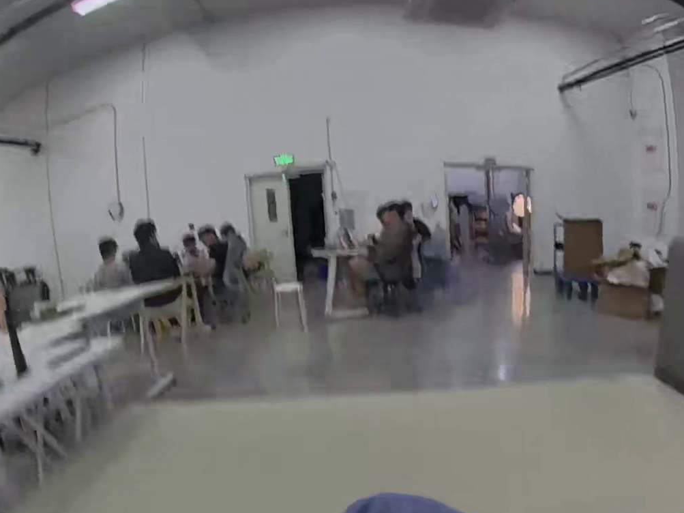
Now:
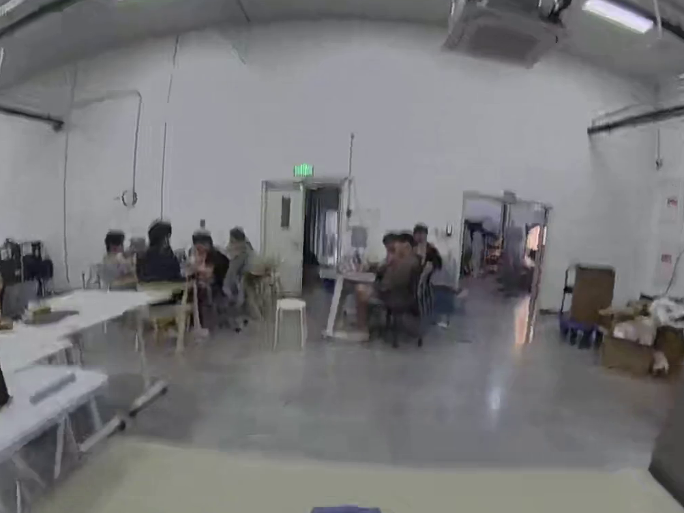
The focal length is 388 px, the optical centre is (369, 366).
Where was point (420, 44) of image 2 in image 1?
[384, 21]
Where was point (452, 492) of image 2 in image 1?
[467, 404]
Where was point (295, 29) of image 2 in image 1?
[259, 25]
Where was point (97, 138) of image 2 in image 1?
[76, 157]
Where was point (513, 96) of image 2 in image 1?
[481, 64]
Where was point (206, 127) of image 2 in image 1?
[183, 131]
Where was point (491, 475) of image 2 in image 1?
[502, 389]
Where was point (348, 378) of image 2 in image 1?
[353, 347]
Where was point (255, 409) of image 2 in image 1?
[265, 384]
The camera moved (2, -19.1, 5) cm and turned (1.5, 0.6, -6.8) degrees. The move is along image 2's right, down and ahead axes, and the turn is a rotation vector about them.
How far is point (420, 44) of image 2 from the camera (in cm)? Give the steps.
Same point in image 1: (384, 21)
Lens distortion: too large to triangulate
Depth by eye ≈ 524.5 cm
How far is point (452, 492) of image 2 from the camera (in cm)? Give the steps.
Same point in image 1: (467, 404)
Lens distortion: too large to triangulate
Depth by eye ≈ 107.6 cm
